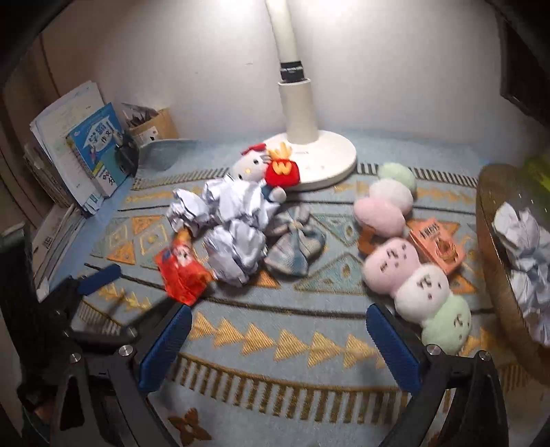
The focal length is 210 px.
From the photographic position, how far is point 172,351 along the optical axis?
0.255ft

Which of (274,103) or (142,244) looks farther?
(274,103)

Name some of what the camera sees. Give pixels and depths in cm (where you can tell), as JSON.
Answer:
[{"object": "plaid bow", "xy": [296, 248], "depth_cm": 18.3}, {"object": "woven bowl", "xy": [498, 275]}, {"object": "Hello Kitty plush", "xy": [251, 169], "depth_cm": 21.9}, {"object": "orange box", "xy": [437, 244], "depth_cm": 15.1}, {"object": "red snack packet", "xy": [182, 272], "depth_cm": 17.8}]

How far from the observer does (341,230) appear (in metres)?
0.205

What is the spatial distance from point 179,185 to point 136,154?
0.648ft

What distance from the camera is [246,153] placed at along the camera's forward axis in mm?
227

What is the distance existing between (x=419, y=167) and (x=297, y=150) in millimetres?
183

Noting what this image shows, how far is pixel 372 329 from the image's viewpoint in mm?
98

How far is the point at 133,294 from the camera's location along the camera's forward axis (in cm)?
20.5

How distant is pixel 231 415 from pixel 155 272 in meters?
0.176

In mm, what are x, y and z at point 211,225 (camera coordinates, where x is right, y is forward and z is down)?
(-79, 243, -22)

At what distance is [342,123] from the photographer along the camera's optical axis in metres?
0.310

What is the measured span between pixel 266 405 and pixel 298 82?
0.346 metres

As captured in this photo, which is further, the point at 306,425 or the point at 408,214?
the point at 408,214

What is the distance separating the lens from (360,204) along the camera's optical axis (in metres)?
0.188

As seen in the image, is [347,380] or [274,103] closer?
[347,380]

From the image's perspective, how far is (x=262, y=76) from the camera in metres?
0.271

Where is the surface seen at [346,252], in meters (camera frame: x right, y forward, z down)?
(0.064, 0.189, 0.008)
